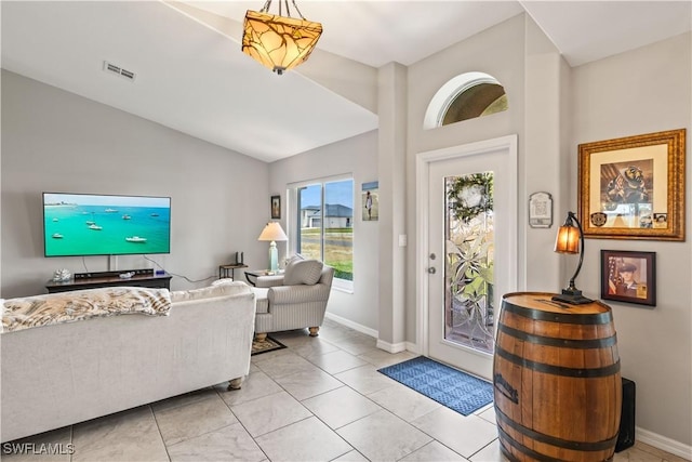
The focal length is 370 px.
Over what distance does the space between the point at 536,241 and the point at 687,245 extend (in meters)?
0.76

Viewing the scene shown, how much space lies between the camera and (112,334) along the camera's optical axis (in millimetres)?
2207

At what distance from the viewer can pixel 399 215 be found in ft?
12.0

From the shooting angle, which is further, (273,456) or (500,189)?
(500,189)

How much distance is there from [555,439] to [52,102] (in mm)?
6156

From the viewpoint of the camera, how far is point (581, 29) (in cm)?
216

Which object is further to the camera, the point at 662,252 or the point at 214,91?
the point at 214,91

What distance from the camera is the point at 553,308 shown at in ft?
6.34

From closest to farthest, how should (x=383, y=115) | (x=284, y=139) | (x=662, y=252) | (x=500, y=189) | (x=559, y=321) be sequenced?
1. (x=559, y=321)
2. (x=662, y=252)
3. (x=500, y=189)
4. (x=383, y=115)
5. (x=284, y=139)

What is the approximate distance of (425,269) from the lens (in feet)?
11.6

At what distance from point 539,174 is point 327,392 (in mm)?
2190

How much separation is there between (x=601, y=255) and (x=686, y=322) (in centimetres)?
53

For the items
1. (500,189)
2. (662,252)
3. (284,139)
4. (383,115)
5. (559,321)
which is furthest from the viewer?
(284,139)

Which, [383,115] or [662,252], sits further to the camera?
[383,115]

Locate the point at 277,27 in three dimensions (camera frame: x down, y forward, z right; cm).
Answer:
(-107, 195, -36)

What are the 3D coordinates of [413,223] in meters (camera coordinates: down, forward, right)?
(-0.07, 3.63, 0.67)

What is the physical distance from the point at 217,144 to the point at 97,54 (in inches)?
90.4

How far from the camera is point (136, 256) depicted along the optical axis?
17.3 feet

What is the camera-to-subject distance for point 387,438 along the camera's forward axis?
2.21 metres

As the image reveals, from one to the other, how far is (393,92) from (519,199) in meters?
1.64

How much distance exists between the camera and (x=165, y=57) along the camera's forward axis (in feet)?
11.6

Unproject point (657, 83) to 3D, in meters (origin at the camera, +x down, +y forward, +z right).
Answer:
(-0.86, 2.15, 1.82)

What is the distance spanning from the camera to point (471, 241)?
10.5 ft
